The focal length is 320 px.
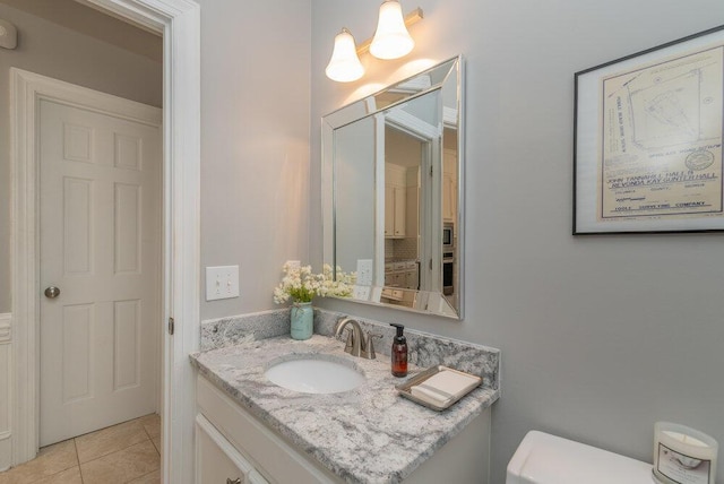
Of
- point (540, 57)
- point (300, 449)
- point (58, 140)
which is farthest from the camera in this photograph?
point (58, 140)

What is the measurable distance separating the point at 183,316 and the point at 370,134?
99cm

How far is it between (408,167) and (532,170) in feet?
1.34

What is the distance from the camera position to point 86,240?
78.5 inches

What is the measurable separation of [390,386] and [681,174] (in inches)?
33.6

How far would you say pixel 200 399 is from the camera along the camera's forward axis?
3.81 feet

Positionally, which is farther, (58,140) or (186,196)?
(58,140)

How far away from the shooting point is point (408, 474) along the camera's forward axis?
23.6 inches

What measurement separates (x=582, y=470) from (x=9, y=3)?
305cm

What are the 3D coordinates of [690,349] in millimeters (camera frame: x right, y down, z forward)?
(683, 224, 672)

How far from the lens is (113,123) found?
2090 mm

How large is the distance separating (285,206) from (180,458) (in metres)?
1.05

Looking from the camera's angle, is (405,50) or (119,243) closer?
(405,50)

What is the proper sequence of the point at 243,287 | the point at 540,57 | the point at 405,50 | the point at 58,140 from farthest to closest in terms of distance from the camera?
the point at 58,140, the point at 243,287, the point at 405,50, the point at 540,57

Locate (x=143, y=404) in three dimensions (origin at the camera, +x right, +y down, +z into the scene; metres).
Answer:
(-1.52, 1.13, 2.24)

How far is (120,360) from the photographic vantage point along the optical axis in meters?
2.15

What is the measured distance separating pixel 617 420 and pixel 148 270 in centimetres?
256

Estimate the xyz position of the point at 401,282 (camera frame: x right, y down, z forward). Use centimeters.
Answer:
(14, 15, 119)

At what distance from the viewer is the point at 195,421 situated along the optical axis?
1.20 metres

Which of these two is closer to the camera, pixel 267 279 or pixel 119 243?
pixel 267 279

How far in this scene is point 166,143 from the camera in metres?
1.17

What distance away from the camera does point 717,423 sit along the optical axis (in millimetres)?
648

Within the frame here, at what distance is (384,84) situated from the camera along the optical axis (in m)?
1.25
